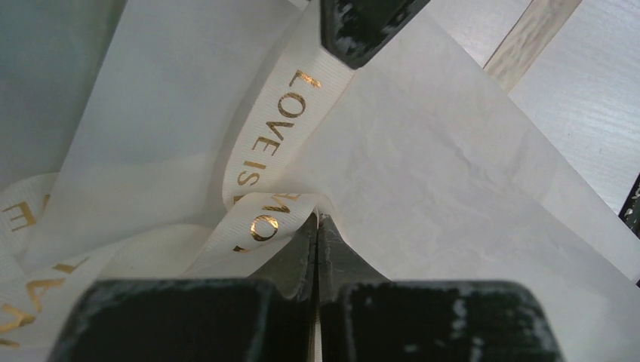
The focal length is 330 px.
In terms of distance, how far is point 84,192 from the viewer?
18.6 centimetres

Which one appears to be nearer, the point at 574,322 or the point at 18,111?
the point at 18,111

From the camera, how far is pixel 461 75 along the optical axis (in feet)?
0.681

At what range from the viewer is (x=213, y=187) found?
20.1cm

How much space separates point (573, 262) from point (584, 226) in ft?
0.092

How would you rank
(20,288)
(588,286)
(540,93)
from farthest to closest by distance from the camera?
(588,286)
(540,93)
(20,288)

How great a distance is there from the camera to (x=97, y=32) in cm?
17.3

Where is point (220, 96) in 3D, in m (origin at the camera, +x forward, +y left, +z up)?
(0.190, 0.060, 0.050)

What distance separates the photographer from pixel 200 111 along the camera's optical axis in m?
0.190

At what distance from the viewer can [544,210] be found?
234 mm

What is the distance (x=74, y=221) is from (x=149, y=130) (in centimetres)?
6.8

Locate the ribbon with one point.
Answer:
(275, 128)

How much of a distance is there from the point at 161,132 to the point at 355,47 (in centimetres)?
14.6

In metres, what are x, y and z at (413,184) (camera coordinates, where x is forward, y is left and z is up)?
(0.208, -0.059, -0.001)

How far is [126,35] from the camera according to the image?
0.175m

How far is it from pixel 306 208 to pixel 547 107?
18.6 centimetres

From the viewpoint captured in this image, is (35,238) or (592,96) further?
(592,96)

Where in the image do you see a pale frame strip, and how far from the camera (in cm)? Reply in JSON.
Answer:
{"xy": [531, 38], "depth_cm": 20.9}

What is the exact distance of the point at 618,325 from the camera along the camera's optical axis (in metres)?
0.258

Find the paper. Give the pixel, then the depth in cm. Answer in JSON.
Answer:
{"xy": [422, 173], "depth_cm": 20.8}
